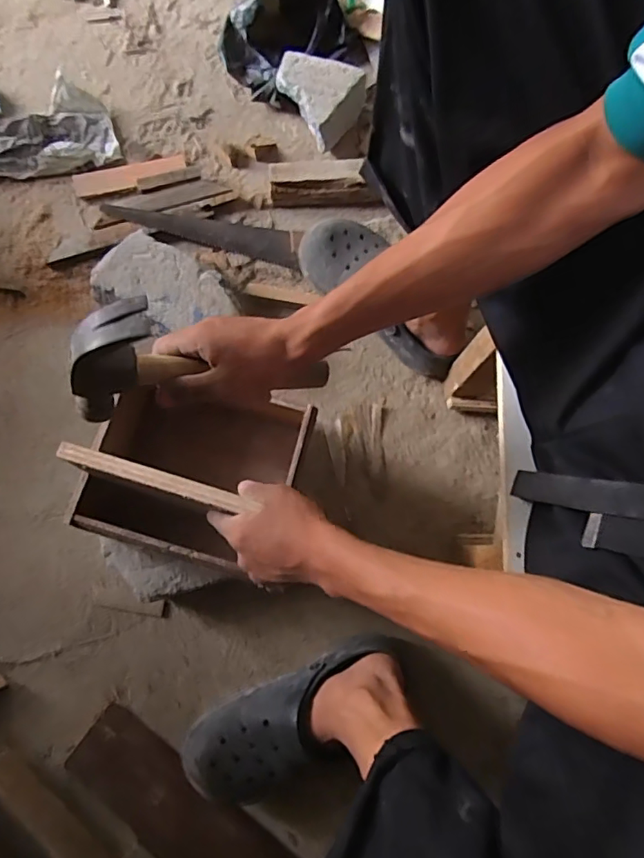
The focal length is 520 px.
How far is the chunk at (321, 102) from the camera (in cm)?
83.5
